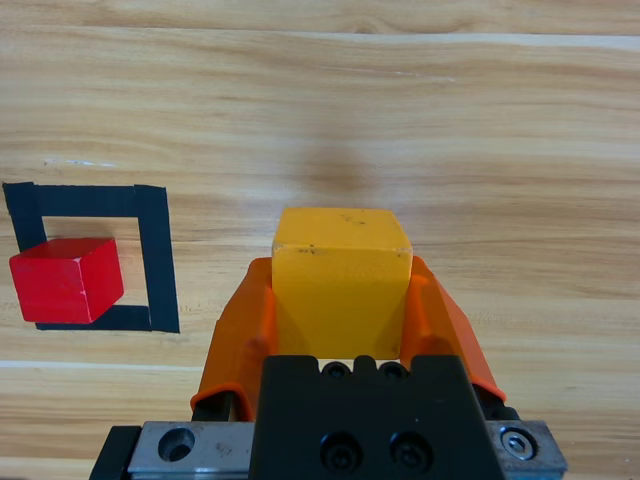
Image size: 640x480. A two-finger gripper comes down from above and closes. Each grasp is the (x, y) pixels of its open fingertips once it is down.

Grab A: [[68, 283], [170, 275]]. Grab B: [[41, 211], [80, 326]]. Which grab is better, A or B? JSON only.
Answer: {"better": "B", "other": "finger_hits_object"}

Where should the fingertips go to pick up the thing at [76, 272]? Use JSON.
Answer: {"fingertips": [[55, 223], [130, 303]]}

